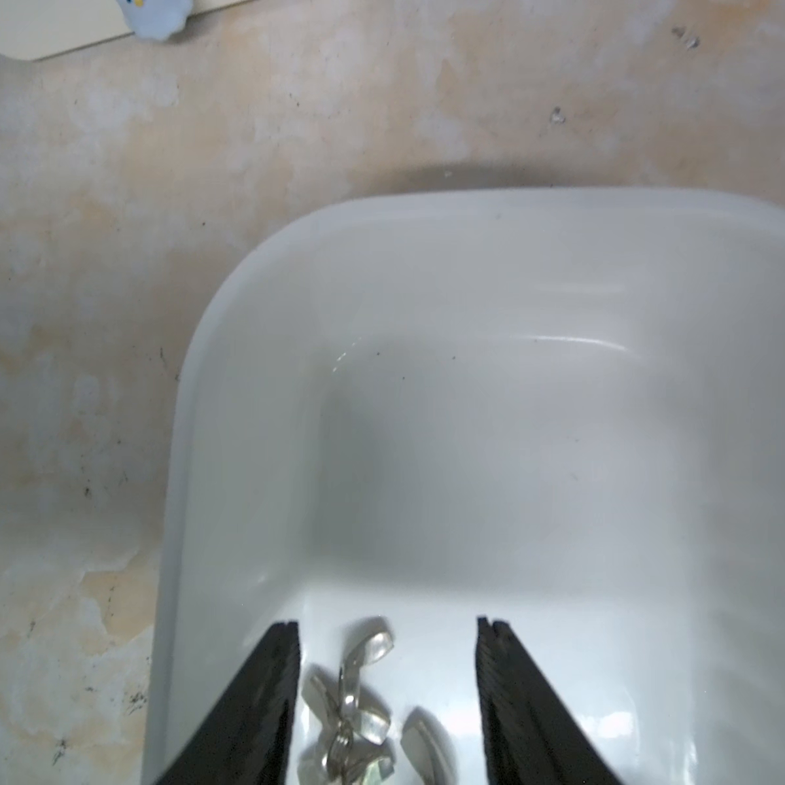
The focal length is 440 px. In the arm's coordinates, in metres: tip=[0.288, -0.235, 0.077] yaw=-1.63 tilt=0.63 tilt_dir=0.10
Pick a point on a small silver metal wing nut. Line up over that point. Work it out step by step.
Small silver metal wing nut: pixel (350, 693)
Where the gripper would land: (420, 573)
Error right in the image ≈ -0.025 m
Error up in the image ≈ -0.039 m
Image right, in the arm's axes = (cos(yaw), sin(yaw)) = (cos(-1.63), sin(-1.63)) = (-0.059, -0.998)
Image up, in the arm's axes = (-sin(yaw), cos(yaw)) = (0.998, -0.059)
Move = error right · image right + error up · image up = -0.025 · (-0.059, -0.998) + (-0.039) · (0.998, -0.059) = (-0.037, 0.027) m
New position = tip + move = (0.288, -0.235) + (-0.037, 0.027) = (0.251, -0.208) m
Distance to move = √((-0.037)² + 0.027²) = 0.046 m
Lined up to begin with (within 0.02 m)? 0.046 ≥ 0.02, so no
